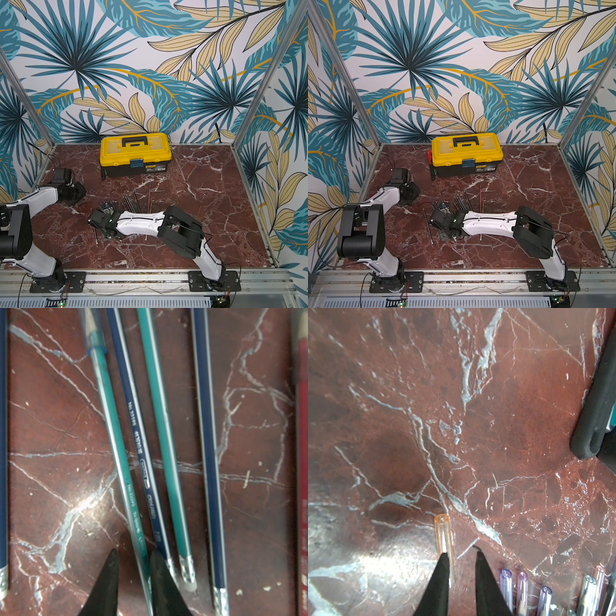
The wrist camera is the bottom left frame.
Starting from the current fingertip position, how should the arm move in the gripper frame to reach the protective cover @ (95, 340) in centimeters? left by 2.0; up by 9.9; forward by 3.9
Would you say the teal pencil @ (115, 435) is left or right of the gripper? left
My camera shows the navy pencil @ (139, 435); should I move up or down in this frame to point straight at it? up
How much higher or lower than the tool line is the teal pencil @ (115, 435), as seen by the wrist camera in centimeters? up by 5.7
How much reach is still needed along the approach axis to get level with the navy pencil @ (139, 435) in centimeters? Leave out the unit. 2.3
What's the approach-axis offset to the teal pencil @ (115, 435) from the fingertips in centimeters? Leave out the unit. 2.5
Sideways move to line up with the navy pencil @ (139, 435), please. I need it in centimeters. right by 0.2
